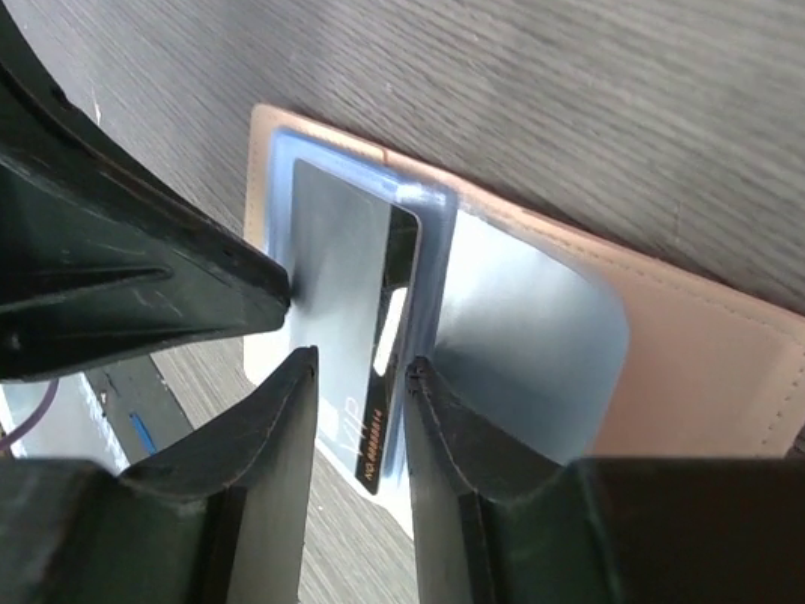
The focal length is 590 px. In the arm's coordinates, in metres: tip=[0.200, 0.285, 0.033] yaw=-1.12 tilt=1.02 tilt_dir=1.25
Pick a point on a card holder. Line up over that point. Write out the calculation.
Card holder: pixel (726, 372)
Going straight down, the gripper lands at: (381, 357)
Error right in the picture ≈ 0.077 m
Error up in the picture ≈ 0.016 m, ignoring height (the point only appears below the landing spot because of the viewpoint)
Picture right, in the arm's axes = (cos(yaw), sin(yaw)) = (cos(-1.12), sin(-1.12)) = (0.436, -0.900)
Picture up, in the arm's axes = (-sin(yaw), cos(yaw)) = (0.900, 0.436)
Move = error right · picture right + error up · picture up = 0.077 · (0.436, -0.900) + 0.016 · (0.900, 0.436) = (0.048, -0.062) m
Target = tip + move = (0.200, 0.285) + (0.048, -0.062) = (0.248, 0.223) m
Distance to move = √(0.048² + (-0.062)²) = 0.078 m
Lined up before moving (within 0.02 m)? 0.078 ≥ 0.02, so no
